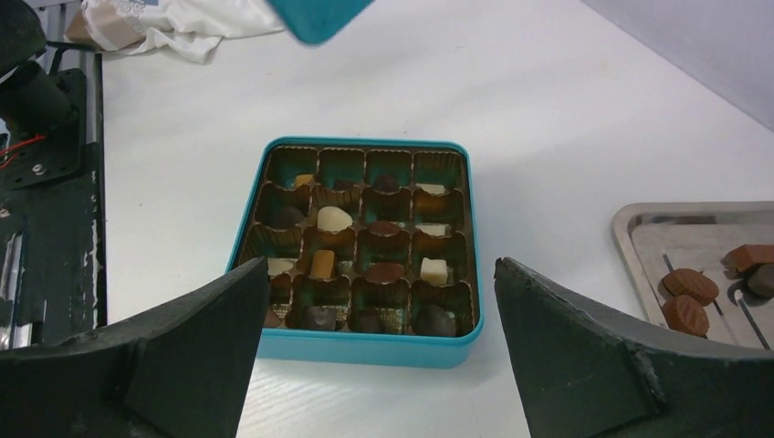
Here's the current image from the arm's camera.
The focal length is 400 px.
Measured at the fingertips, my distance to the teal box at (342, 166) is 22.8 cm.
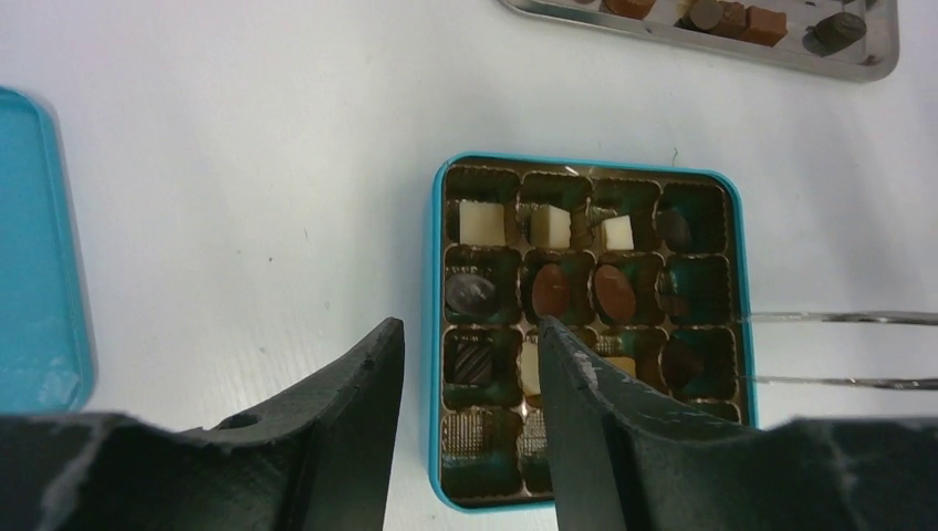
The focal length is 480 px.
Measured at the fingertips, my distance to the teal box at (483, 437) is 14.6 cm.
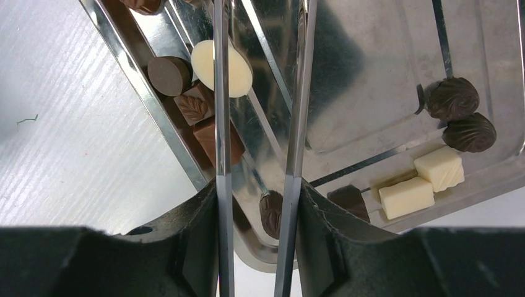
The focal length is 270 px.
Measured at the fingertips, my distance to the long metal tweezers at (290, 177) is 3.9 cm.
